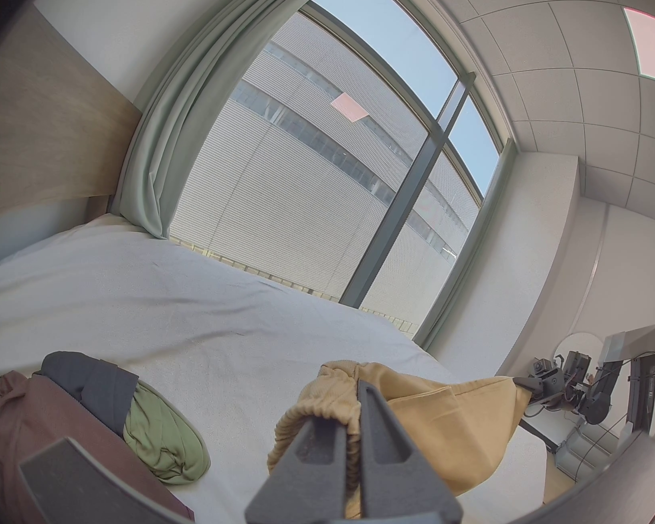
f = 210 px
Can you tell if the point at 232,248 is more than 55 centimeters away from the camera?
yes

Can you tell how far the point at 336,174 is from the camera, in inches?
Measured from the camera, the point at 336,174 is 51.5 inches away.

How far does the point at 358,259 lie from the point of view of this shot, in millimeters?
In this image, the depth of the point at 358,259 is roughly 1592 millimeters.

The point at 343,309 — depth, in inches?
From the lens, the point at 343,309 is about 52.3 inches away.

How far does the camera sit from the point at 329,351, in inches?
The camera sees the point at 329,351 at a depth of 27.5 inches.

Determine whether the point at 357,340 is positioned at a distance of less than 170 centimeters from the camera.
yes

